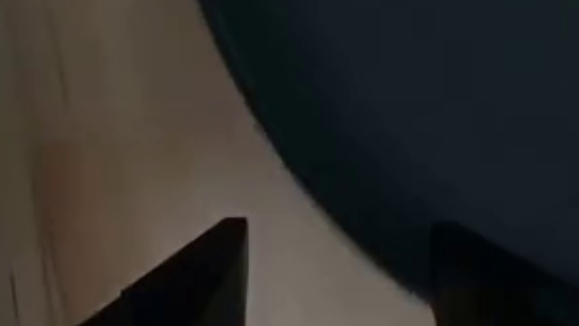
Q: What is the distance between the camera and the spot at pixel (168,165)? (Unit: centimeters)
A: 12.2 cm
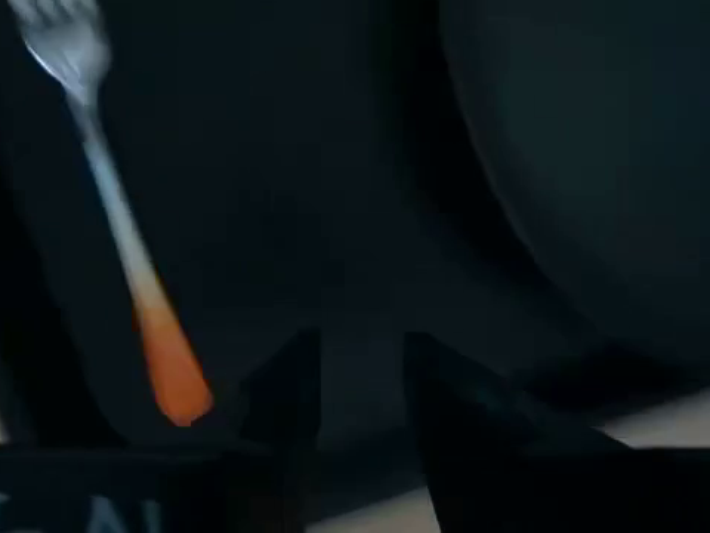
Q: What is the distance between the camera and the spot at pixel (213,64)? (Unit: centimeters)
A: 15.0 cm
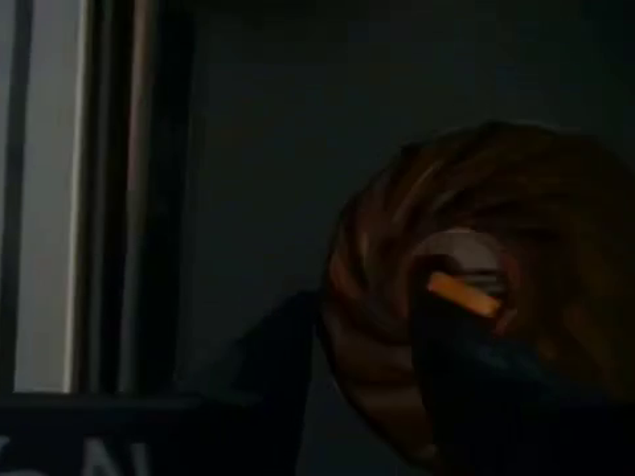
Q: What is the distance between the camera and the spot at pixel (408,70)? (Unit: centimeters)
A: 19.9 cm
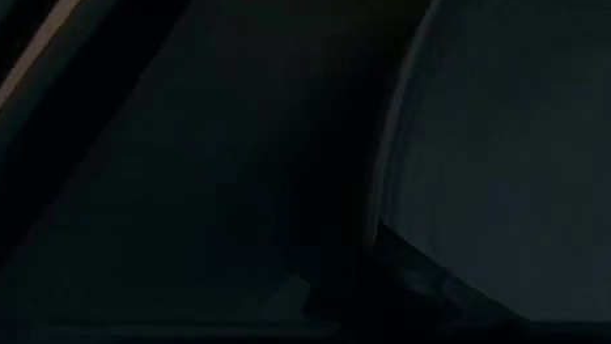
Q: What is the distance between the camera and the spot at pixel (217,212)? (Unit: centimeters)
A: 13.7 cm
